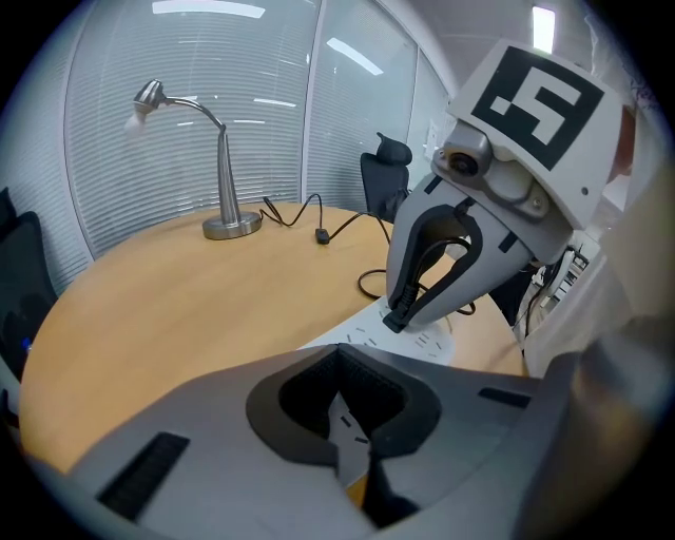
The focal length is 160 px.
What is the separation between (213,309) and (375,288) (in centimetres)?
21.4

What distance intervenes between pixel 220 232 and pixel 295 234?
175 mm

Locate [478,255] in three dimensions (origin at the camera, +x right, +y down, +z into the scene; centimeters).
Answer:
(8.8, -0.7, 8.0)

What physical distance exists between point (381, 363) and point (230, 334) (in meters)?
0.14

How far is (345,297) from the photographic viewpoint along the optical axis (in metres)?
0.20

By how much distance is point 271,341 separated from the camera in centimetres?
13.8

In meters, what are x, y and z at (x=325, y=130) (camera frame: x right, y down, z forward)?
(-0.062, -0.762, 0.718)

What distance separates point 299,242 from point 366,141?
106.5 centimetres

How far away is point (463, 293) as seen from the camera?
87 millimetres

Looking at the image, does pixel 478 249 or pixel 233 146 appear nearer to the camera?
pixel 478 249

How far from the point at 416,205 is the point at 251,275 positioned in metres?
0.23

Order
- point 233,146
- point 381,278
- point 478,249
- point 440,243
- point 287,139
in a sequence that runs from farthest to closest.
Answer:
point 287,139 > point 233,146 > point 381,278 > point 440,243 > point 478,249

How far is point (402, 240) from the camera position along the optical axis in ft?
0.40

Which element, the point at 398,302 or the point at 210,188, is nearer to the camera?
the point at 398,302

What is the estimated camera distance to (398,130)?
1069 millimetres

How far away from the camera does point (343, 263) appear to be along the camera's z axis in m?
0.28

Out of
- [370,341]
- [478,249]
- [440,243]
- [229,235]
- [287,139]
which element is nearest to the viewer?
[478,249]

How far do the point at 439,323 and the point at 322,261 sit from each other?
203mm

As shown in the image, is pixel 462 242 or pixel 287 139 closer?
pixel 462 242

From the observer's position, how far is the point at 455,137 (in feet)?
0.20

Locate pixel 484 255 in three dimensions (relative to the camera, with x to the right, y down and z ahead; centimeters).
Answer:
(9.1, -0.7, 7.6)

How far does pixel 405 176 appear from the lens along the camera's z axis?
3.330ft

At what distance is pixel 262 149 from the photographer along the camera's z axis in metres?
0.59
